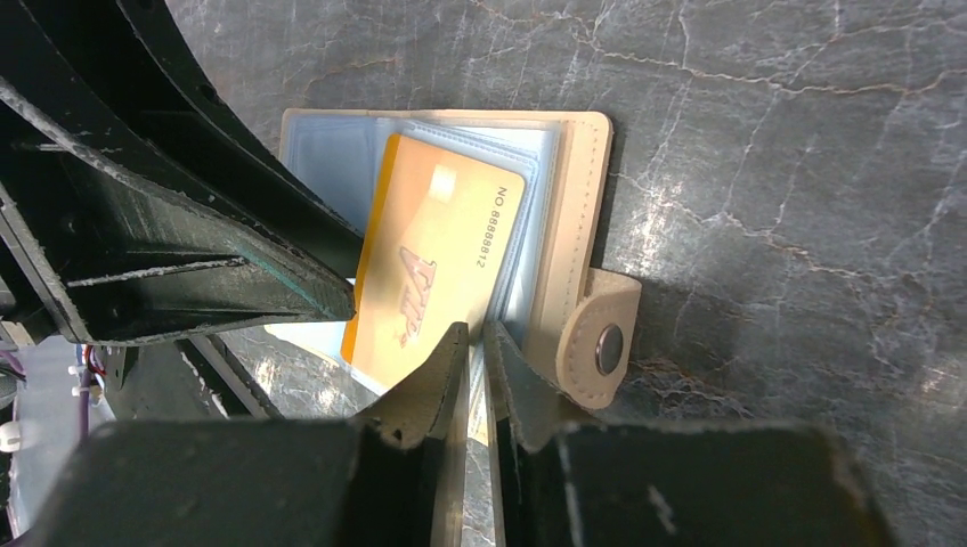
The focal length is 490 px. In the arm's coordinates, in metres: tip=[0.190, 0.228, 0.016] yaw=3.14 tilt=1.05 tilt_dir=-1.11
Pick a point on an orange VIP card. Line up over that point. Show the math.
Orange VIP card: at (448, 196)
Going straight down, the gripper lands at: (495, 329)
Error right in the image ≈ -0.009 m
Error up in the image ≈ 0.041 m
Image right, in the arm's axes = (cos(yaw), sin(yaw)) = (cos(3.14), sin(3.14)) = (-1.000, 0.002)
Image up, in the arm's axes = (-sin(yaw), cos(yaw)) = (-0.002, -1.000)
Move = error right * image right + error up * image up = -0.009 * (-1.000, 0.002) + 0.041 * (-0.002, -1.000) = (0.009, -0.041) m
Goal = tip + move = (0.190, 0.228) + (0.009, -0.041) = (0.199, 0.187) m
Distance to move = sqrt(0.009^2 + (-0.041)^2) = 0.042 m
Lined up before moving (within 0.02 m)? 0.042 >= 0.02, so no
